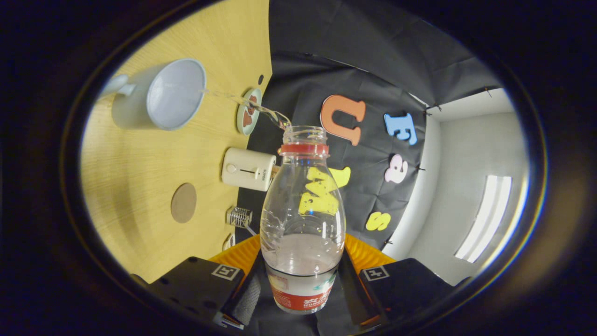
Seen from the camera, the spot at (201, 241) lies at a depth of 12 inches.
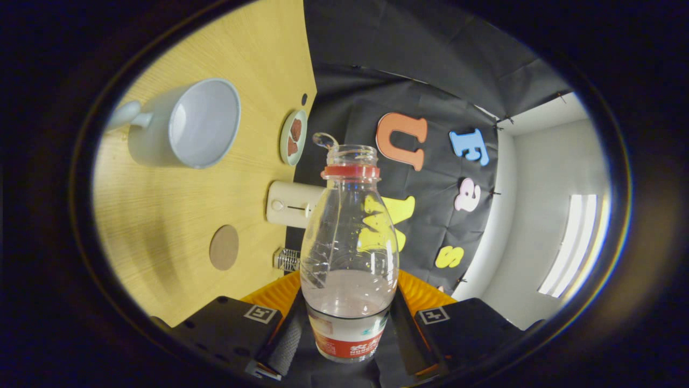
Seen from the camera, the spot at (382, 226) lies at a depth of 4 inches.
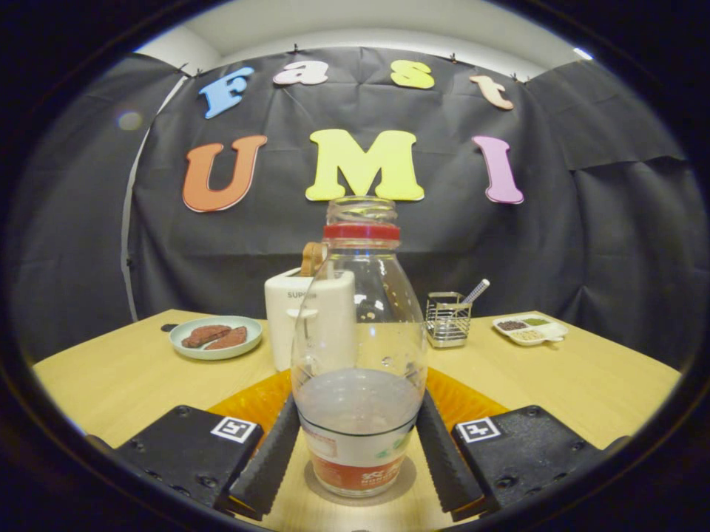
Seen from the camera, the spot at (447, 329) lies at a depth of 15 inches.
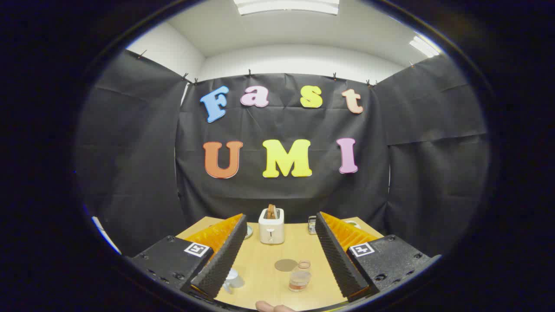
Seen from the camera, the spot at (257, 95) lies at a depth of 40 inches.
